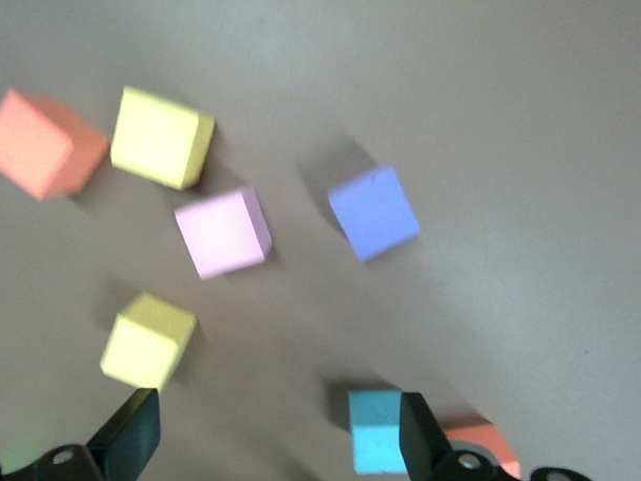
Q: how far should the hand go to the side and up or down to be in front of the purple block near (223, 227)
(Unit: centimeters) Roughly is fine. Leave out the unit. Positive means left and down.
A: (6, -7)
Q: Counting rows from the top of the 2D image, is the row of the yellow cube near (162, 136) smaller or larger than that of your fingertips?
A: smaller
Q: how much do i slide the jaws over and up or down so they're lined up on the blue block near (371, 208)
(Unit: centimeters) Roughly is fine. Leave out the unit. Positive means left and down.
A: (-7, -9)
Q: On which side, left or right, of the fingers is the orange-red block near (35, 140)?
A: left
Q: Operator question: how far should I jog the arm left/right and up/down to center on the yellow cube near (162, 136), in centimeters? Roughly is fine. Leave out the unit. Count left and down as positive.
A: (11, -15)
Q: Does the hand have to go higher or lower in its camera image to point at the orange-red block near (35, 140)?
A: up
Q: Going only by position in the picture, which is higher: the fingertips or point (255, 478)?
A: the fingertips
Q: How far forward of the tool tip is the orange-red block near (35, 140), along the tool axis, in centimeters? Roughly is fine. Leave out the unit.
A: 18
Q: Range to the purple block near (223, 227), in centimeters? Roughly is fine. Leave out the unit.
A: 35
